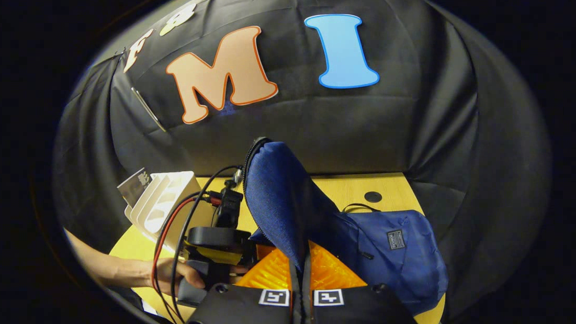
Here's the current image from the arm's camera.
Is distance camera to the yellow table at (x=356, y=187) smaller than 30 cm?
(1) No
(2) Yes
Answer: 1
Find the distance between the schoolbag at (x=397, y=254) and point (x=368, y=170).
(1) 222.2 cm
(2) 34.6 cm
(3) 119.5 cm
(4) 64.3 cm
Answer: 2
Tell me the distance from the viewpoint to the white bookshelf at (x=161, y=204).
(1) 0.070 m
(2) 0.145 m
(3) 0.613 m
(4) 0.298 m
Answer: 4
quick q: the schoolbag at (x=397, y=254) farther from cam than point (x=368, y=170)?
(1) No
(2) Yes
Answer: 1
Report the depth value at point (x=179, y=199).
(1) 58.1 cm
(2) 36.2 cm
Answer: 2
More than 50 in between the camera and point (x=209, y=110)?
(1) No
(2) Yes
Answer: 1
